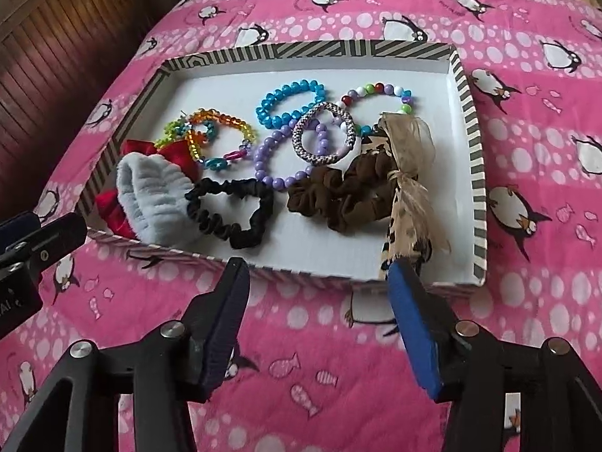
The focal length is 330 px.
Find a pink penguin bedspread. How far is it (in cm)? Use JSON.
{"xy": [320, 405], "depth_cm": 16.2}
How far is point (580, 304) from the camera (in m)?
0.157
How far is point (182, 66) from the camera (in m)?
0.351
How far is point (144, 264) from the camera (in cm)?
23.7
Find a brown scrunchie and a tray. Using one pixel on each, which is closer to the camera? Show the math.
Brown scrunchie: at (352, 198), depth ≈ 21.7 cm
Tray: at (230, 81), depth ≈ 34.4 cm
Depths: 21.7 < 34.4
Answer: brown scrunchie
